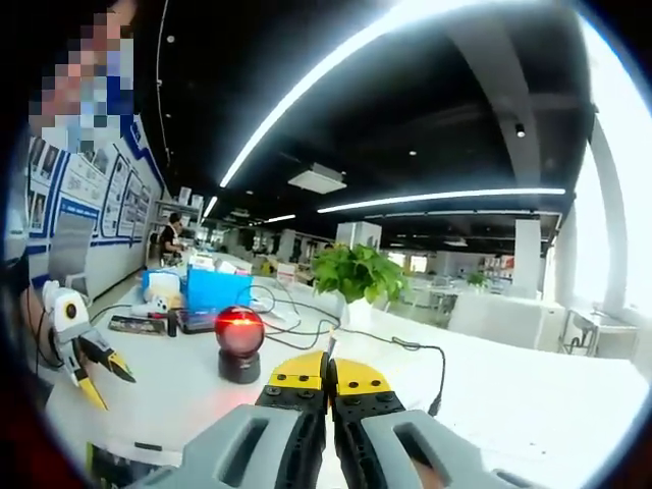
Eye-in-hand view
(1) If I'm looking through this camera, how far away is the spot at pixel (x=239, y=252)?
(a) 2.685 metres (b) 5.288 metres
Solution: b
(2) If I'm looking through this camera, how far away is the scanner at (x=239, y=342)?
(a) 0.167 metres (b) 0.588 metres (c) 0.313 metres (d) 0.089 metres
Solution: c
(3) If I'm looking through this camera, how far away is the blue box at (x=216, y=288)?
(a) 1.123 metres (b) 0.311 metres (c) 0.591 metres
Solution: c
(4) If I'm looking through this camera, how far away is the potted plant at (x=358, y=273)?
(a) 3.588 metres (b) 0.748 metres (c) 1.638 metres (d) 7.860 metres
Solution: b
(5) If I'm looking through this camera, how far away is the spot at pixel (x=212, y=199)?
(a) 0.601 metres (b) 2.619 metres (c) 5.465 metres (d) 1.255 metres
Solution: c
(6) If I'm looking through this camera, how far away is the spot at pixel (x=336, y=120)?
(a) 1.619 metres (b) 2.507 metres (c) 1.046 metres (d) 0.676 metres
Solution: b
